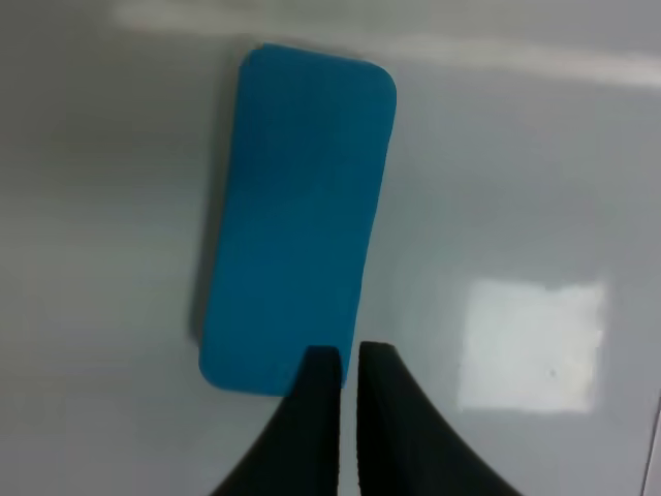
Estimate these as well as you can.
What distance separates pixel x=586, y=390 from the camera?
9.9 centimeters
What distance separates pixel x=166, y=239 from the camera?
21.8 centimeters
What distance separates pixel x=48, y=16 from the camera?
20.1 centimeters
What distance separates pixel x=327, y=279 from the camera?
21.1 centimeters
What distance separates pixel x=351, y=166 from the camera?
20.4 centimeters
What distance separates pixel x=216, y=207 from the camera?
21.9 centimeters
